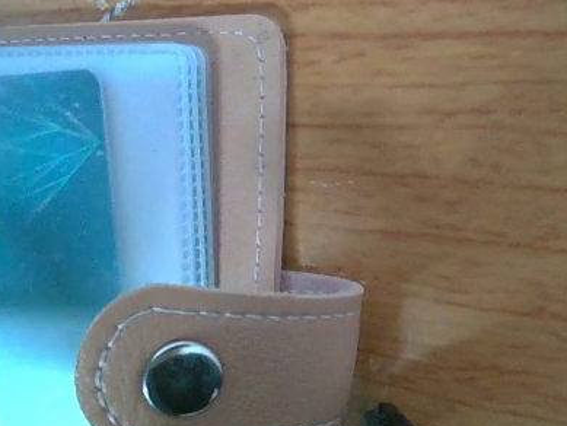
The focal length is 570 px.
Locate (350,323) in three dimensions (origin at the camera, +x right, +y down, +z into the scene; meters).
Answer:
(0.009, 0.016, 0.080)

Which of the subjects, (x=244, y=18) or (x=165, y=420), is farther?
(x=244, y=18)

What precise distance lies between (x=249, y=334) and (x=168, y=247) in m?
0.031

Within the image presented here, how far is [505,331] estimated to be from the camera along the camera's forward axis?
0.083m

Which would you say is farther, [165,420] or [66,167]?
[66,167]

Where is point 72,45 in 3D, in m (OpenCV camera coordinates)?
(-0.036, -0.028, 0.097)

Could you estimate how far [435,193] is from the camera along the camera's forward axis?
0.275 feet

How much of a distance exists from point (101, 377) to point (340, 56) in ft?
0.183

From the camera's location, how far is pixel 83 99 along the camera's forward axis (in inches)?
3.85

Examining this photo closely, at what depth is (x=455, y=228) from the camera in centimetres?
8.4

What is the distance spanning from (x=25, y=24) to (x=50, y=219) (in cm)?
3.9

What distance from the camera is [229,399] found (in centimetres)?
7.2

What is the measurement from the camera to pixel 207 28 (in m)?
0.092

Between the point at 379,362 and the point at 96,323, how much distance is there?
4.7 cm

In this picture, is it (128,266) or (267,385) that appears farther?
(128,266)

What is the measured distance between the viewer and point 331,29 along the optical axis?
0.086 meters

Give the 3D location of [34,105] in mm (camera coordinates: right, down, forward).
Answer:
(-44, -19, 102)

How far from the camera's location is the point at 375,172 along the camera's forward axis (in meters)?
0.087

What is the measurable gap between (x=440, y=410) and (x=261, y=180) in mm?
47

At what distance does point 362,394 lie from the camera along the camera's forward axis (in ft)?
0.313

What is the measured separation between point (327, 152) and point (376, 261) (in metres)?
0.019
